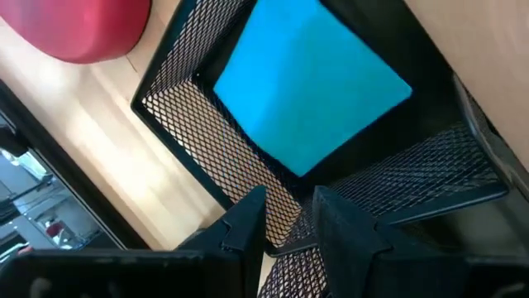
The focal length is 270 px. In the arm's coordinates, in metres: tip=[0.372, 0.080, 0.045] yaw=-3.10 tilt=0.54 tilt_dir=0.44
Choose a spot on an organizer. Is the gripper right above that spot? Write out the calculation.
Organizer: at (198, 128)
Spot straight below the gripper: (322, 154)
Gap right in the image: about -0.061 m
Gap up in the image: about 0.011 m
Image right, in the arm's axes = (cos(yaw), sin(yaw)) = (cos(-3.10), sin(-3.10)) = (-0.999, -0.042)
Image up, in the arm's axes = (-sin(yaw), cos(yaw)) = (0.042, -0.999)
Move = gap right * image right + gap up * image up = -0.061 * (-0.999, -0.042) + 0.011 * (0.042, -0.999) = (0.061, -0.008) m
Target = tip + move = (0.372, 0.080) + (0.061, -0.008) = (0.433, 0.072) m
Distance to move = sqrt(0.061^2 + (-0.008)^2) = 0.062 m
Lined up (within 0.02 m)? 0.062 >= 0.02, so no
